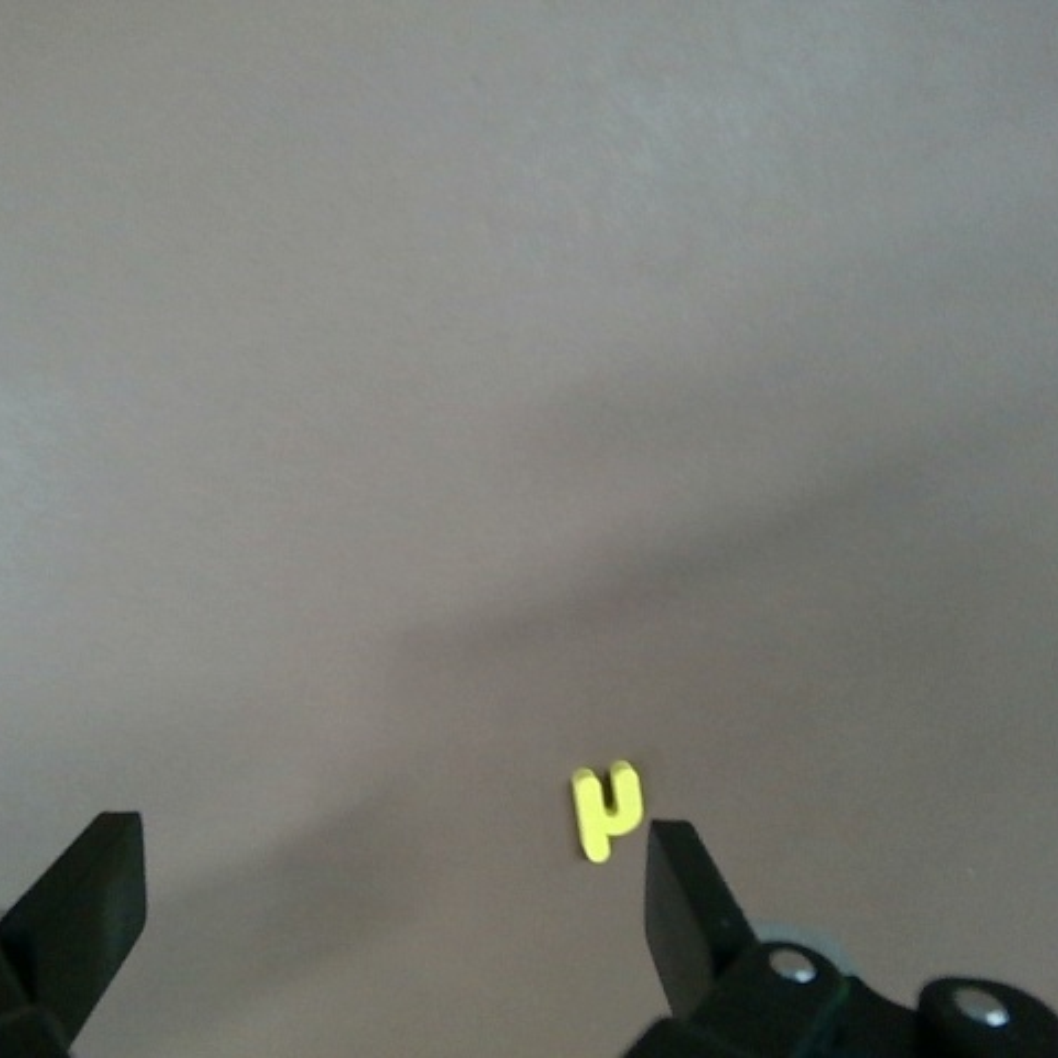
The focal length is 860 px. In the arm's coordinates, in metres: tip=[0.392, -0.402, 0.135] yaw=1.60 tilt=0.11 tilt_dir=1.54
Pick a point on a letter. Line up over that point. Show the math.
Letter: pixel (605, 810)
Going straight down, the gripper lands at: (378, 675)
Error right in the image ≈ 0.082 m
Error up in the image ≈ -0.054 m
Image right, in the arm's axes = (cos(yaw), sin(yaw)) = (cos(1.60), sin(1.60)) = (-0.029, 1.000)
Image up, in the arm's axes = (-sin(yaw), cos(yaw)) = (-1.000, -0.029)
Move = error right × image right + error up × image up = 0.082 × (-0.029, 1.000) + (-0.054) × (-1.000, -0.029) = (0.052, 0.084) m
Goal = tip + move = (0.392, -0.402) + (0.052, 0.084) = (0.444, -0.318) m
Distance to move = √(0.052² + 0.084²) = 0.099 m
Lined up before the move (within 0.02 m)? 0.099 ≥ 0.02, so no
